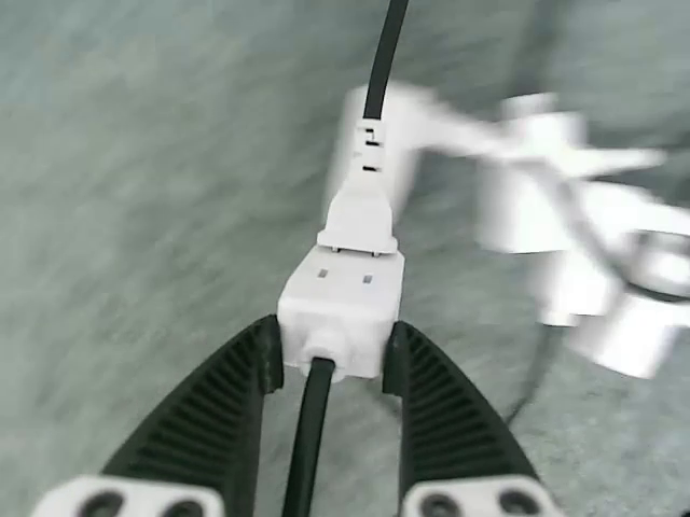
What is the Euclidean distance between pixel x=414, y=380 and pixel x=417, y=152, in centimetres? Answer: 11.5cm
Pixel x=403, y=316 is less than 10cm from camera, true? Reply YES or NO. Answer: NO
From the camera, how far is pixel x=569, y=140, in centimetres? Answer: 19.2cm
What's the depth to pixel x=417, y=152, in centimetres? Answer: 19.6cm
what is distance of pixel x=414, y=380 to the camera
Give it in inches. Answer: 4.2in
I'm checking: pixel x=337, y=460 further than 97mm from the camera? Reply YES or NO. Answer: YES
